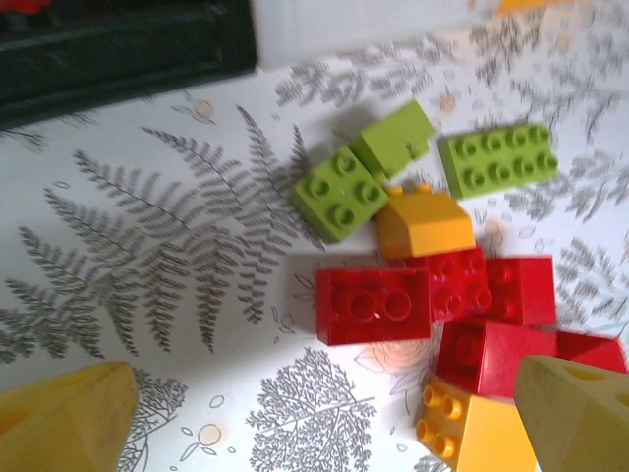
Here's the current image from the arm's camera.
Fill the blank with right or left so the sentence is incorrect for the camera view: 'The gripper is not to the ___ of the orange-yellow wedge seen at (423,221).'
left

Is the orange-yellow wedge seen at (423,221) less or more of a hazard to an arm working on the right side of the view than to one on the left?
more

If air were blown at the studded orange-yellow block seen at (463,433) from the photo's middle outward, which way would the studded orange-yellow block seen at (463,433) be pushed, left or right?
right

